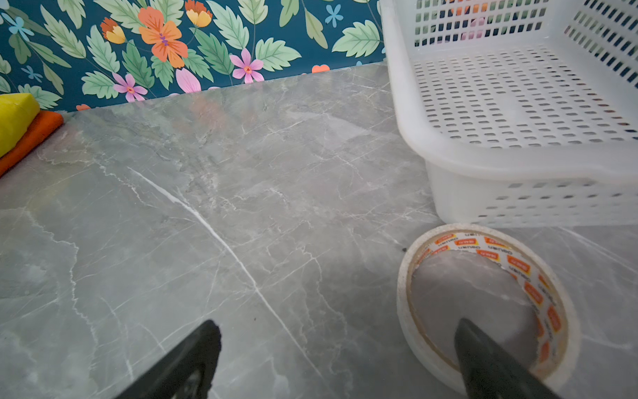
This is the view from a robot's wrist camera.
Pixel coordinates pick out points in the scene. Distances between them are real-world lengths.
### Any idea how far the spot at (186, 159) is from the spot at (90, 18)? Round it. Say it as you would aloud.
thirty-one centimetres

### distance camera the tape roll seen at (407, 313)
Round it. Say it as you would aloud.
thirteen centimetres

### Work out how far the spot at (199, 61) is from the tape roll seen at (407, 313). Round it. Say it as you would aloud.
forty-nine centimetres

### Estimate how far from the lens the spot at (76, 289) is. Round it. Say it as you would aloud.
twenty-three centimetres

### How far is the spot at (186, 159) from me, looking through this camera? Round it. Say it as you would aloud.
thirty-one centimetres

